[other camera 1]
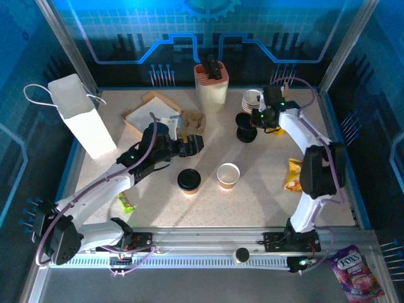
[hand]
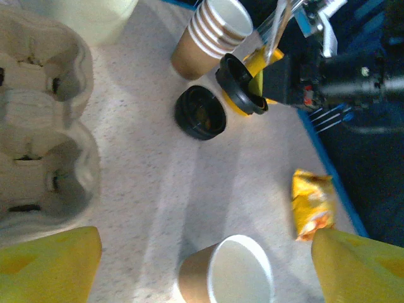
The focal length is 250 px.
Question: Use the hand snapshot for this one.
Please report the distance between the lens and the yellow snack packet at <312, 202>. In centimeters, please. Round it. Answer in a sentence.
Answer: I'd estimate 47 centimetres.

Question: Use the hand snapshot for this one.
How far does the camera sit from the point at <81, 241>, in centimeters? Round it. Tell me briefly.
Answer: 8 centimetres or so.

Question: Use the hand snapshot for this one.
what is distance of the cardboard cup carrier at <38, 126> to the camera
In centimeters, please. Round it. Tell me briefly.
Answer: Roughly 21 centimetres from the viewpoint.

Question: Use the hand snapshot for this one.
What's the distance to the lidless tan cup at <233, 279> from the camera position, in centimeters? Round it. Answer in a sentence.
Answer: It's 27 centimetres away.

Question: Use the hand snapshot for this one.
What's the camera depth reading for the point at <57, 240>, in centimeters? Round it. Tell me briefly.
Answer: Maybe 8 centimetres.

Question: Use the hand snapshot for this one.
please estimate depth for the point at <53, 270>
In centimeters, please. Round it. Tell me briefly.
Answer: About 7 centimetres from the camera.

